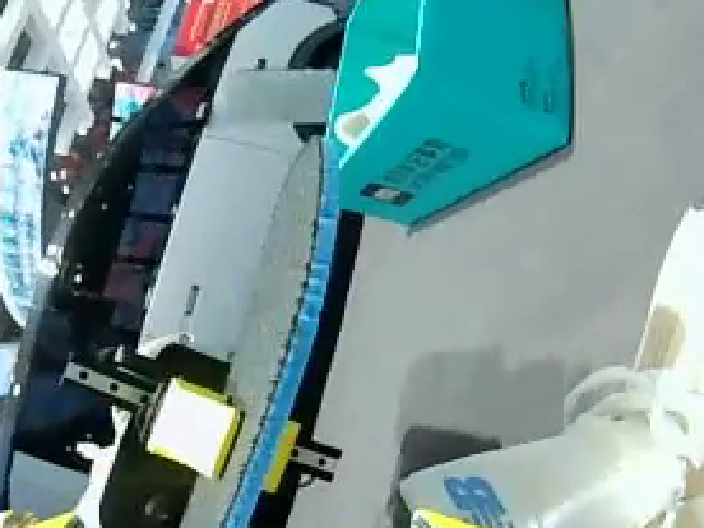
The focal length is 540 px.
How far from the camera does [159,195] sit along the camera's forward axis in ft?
8.405

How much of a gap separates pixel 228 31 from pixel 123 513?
2.884 metres

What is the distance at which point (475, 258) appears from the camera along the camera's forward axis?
1.741 ft

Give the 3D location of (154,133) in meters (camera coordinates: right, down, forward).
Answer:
(-0.973, -0.681, 2.561)

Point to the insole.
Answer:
[253,409]

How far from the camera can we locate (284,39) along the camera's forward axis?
9.037 feet

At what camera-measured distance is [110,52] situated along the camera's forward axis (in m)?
6.314

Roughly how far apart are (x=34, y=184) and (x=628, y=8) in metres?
6.206

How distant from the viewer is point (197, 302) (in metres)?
2.488

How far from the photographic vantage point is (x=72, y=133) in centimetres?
585.3

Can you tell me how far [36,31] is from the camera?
19.101 ft

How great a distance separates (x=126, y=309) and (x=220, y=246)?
568 mm

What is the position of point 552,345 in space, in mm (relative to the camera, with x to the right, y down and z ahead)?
(147, 55, 371)

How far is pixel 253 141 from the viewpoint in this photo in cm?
269.4

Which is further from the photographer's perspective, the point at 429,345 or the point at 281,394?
the point at 429,345

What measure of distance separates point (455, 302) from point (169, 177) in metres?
2.313

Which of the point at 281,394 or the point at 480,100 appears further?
the point at 480,100

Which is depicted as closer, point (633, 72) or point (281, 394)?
point (281, 394)
